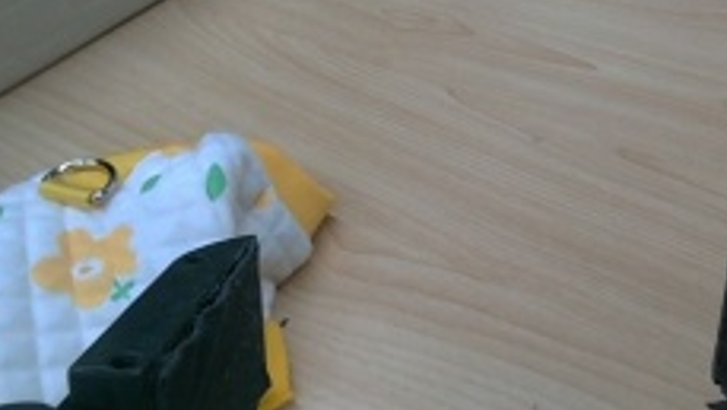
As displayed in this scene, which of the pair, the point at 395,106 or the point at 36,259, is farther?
the point at 395,106

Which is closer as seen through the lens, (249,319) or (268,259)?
(249,319)

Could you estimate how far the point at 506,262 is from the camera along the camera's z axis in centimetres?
26.1

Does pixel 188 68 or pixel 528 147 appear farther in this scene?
pixel 188 68

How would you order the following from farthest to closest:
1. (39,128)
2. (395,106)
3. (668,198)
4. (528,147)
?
(39,128), (395,106), (528,147), (668,198)

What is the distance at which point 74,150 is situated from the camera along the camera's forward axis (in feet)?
1.158

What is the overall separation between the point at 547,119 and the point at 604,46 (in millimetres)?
67

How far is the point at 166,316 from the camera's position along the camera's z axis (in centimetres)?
7.7

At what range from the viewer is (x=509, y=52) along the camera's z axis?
1.183 feet

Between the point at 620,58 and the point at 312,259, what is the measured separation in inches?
7.47

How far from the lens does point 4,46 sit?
0.386 metres

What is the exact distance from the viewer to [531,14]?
1.260 feet

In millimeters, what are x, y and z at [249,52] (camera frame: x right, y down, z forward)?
(-62, -84, 396)

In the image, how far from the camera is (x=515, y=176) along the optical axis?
0.293 metres

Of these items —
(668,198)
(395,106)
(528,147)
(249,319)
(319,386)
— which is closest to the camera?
(249,319)

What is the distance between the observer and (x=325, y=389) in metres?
0.234

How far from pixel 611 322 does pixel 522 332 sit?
0.031 m

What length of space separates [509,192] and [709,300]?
3.57 inches

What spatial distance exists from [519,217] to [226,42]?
214 mm

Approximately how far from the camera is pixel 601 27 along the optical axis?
1.196ft

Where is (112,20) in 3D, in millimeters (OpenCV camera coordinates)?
(-147, -109, 429)

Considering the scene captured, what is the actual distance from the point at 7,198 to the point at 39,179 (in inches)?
0.50

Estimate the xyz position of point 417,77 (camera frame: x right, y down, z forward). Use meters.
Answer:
(0.029, -0.065, 0.355)
